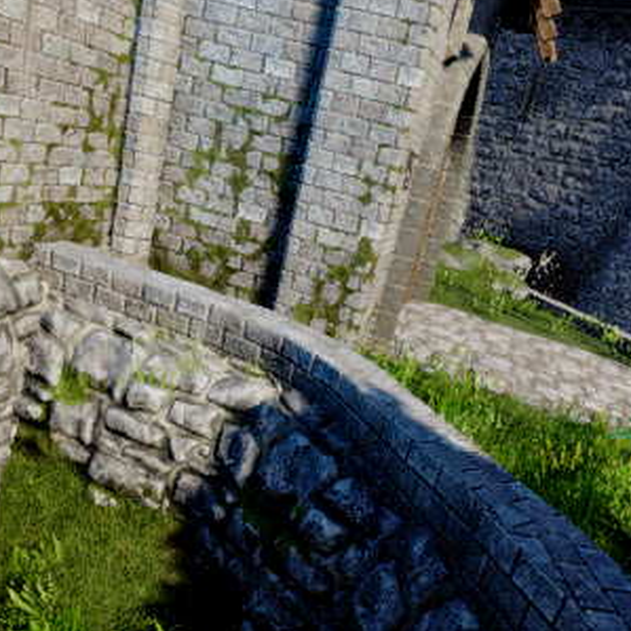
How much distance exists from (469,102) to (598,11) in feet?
60.7

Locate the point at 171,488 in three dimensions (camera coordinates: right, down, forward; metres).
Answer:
(-1.21, 1.49, 5.66)

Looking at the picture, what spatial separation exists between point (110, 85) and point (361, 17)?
2.63 m

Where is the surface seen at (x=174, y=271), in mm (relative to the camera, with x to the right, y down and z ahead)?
(-1636, -470, 8073)

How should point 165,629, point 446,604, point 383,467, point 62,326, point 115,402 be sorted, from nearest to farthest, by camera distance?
point 446,604 < point 383,467 < point 165,629 < point 115,402 < point 62,326

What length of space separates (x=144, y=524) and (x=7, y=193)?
10.4 ft

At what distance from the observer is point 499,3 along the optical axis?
1138 cm

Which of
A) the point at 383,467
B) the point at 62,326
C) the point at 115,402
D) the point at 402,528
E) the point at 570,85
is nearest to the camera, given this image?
the point at 402,528

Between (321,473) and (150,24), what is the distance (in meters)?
5.19

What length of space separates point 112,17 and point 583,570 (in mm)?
6594

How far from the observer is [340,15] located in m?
6.88

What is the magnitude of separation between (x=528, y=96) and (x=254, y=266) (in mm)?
23526

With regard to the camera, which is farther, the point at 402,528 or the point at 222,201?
the point at 222,201

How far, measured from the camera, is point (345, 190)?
713 centimetres

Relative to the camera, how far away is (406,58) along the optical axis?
676cm

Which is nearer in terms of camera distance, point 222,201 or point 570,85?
point 222,201

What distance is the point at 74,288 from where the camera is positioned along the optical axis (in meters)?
6.66

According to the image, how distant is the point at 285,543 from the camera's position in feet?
14.4

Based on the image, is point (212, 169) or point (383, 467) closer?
point (383, 467)

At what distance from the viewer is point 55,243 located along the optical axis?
22.9 ft

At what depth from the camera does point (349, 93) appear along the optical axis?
6968 millimetres

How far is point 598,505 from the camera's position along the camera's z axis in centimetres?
529

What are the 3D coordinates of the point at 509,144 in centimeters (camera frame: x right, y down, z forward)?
(806, -688, 2847)
